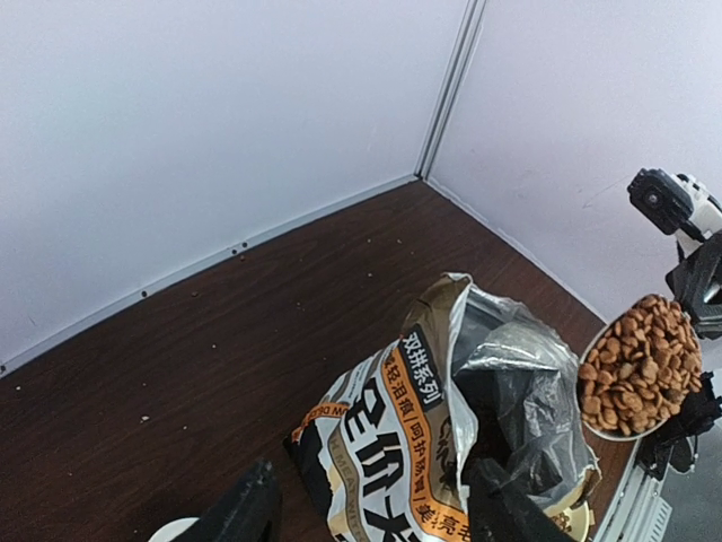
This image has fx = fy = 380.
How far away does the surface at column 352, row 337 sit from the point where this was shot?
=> 0.55 metres
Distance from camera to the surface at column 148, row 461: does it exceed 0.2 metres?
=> yes
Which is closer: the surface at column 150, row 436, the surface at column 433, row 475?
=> the surface at column 433, row 475
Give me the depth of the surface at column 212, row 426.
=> 0.41 metres
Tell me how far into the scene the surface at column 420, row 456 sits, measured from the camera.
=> 0.20 metres
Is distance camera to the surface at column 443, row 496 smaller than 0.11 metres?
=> no
